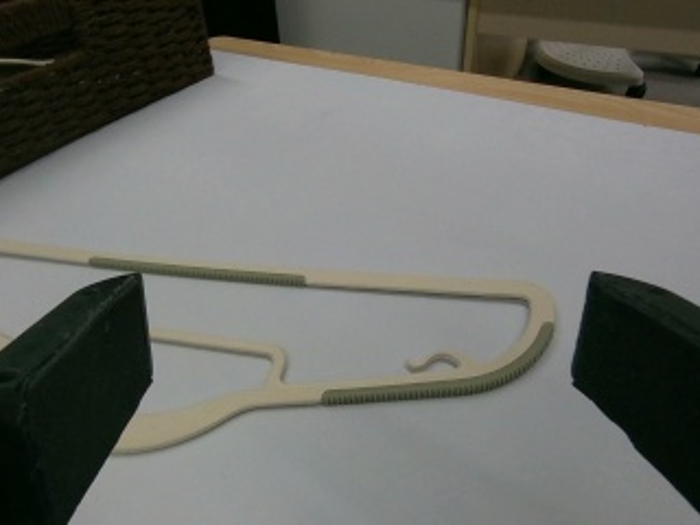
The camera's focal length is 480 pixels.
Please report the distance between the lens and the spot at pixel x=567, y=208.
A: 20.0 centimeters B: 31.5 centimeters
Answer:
B
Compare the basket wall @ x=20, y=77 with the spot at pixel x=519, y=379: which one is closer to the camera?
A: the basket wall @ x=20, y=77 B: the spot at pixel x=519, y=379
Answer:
B
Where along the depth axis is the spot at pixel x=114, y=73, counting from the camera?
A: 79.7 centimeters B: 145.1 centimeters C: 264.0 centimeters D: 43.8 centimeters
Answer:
D
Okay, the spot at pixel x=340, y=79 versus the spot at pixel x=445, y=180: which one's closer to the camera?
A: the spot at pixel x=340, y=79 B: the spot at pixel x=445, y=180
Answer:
B
